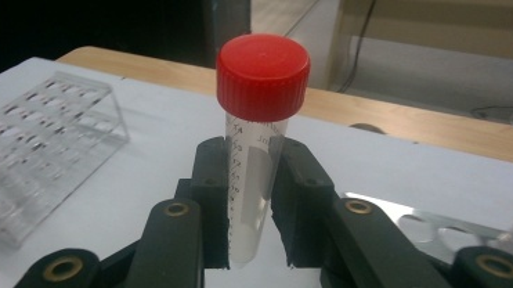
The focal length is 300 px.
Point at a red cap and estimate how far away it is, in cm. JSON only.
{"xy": [262, 61], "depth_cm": 6.0}
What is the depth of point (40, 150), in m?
0.25
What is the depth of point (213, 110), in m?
0.39
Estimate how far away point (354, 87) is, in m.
1.66
